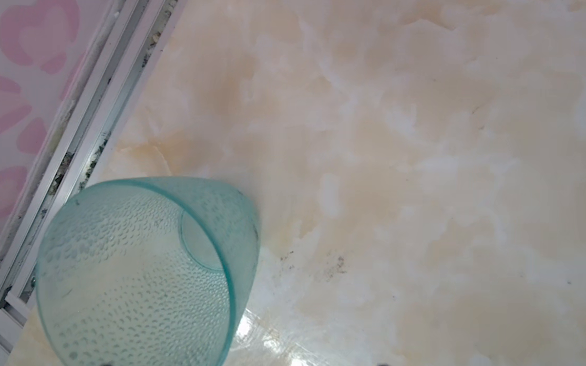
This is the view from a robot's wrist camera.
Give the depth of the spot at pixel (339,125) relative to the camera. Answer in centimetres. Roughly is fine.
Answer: 22 centimetres
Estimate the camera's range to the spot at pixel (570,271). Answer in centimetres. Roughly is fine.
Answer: 22 centimetres
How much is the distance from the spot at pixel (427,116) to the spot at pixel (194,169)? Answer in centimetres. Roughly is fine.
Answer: 15 centimetres
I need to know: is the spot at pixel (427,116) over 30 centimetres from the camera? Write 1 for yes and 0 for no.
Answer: 0
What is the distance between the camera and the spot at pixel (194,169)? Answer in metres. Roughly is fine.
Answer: 0.23 metres
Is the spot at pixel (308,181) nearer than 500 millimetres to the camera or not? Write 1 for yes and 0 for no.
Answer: 1
